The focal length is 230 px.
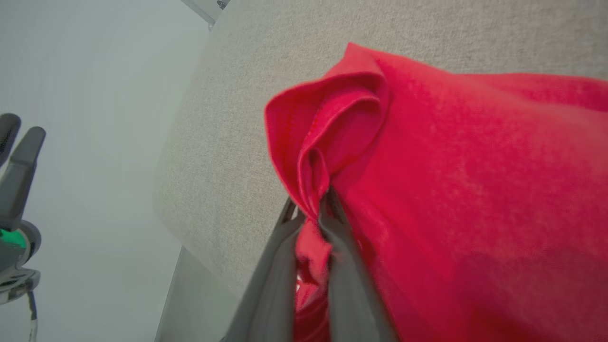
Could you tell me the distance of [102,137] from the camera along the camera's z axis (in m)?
0.613

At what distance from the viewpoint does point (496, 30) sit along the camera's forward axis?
131 millimetres

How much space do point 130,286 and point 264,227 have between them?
0.766 m

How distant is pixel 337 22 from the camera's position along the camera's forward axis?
222 millimetres

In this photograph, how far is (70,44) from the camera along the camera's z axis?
0.535 metres

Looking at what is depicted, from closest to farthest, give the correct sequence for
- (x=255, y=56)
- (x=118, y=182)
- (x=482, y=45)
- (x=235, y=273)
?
1. (x=482, y=45)
2. (x=235, y=273)
3. (x=255, y=56)
4. (x=118, y=182)

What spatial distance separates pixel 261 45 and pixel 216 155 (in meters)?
0.157

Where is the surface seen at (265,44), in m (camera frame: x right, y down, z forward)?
(-0.050, -0.165, 0.303)

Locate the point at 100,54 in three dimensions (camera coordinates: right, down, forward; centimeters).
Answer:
(-52.5, -30.1, 58.1)

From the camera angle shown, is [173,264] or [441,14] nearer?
[441,14]

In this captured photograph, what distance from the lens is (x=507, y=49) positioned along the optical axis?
0.125 meters

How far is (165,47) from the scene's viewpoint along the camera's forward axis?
2.237 feet

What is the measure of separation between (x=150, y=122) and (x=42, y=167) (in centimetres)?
26.8

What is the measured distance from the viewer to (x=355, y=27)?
20.5 cm

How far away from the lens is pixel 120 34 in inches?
23.79

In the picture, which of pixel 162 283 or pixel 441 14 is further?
pixel 162 283

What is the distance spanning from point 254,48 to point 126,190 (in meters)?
0.614

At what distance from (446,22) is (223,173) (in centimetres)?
25.0

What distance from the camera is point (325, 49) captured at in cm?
22.1

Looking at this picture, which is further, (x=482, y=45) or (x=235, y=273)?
(x=235, y=273)

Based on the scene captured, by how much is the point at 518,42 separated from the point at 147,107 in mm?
804

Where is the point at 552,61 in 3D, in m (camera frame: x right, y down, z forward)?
(0.125, -0.055, 0.110)

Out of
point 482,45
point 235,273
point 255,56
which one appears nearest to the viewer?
point 482,45
